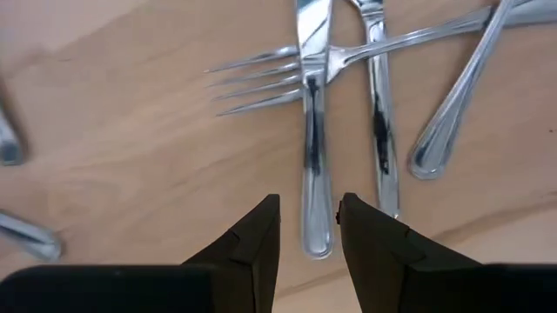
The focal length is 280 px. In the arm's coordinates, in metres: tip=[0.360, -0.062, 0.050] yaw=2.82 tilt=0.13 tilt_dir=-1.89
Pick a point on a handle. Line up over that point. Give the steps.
Handle: pixel (316, 196)
Going straight down, the gripper lands at: (298, 171)
Offset right in the picture: about 0.010 m
Offset up in the picture: about -0.015 m
Picture right, in the arm's axes = (cos(yaw), sin(yaw)) = (cos(2.82), sin(2.82)) = (-0.949, 0.316)
Picture up, in the arm's axes = (-sin(yaw), cos(yaw)) = (-0.316, -0.949)
Move = offset right * picture right + offset up * picture up = 0.010 * (-0.949, 0.316) + (-0.015) * (-0.316, -0.949) = (-0.005, 0.017) m
Goal = tip + move = (0.360, -0.062) + (-0.005, 0.017) = (0.355, -0.045) m
Distance to move = sqrt((-0.005)^2 + 0.017^2) = 0.018 m
Lined up to begin with (within 0.02 m)? 0.018 < 0.02, so yes
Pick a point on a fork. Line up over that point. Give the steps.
Fork: pixel (531, 14)
Going straight down, the gripper lands at: (298, 171)
Offset right in the picture: about 0.116 m
Offset up in the picture: about 0.083 m
Picture right, in the arm's axes = (cos(yaw), sin(yaw)) = (cos(2.82), sin(2.82)) = (-0.949, 0.316)
Picture up, in the arm's axes = (-sin(yaw), cos(yaw)) = (-0.316, -0.949)
Move = offset right * picture right + offset up * picture up = 0.116 * (-0.949, 0.316) + 0.083 * (-0.316, -0.949) = (-0.136, -0.042) m
Goal = tip + move = (0.360, -0.062) + (-0.136, -0.042) = (0.224, -0.104) m
Distance to move = sqrt((-0.136)^2 + (-0.042)^2) = 0.142 m
Lined up to begin with (within 0.02 m)? 0.142 >= 0.02, so no
